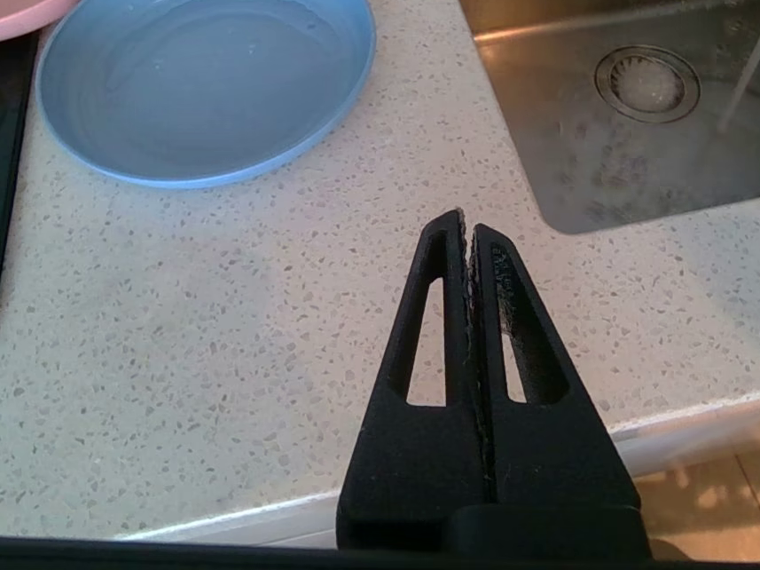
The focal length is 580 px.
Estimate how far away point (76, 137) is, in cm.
33.3
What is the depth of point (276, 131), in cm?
35.0
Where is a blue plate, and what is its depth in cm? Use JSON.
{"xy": [204, 64], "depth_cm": 38.0}
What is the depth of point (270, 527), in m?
0.271
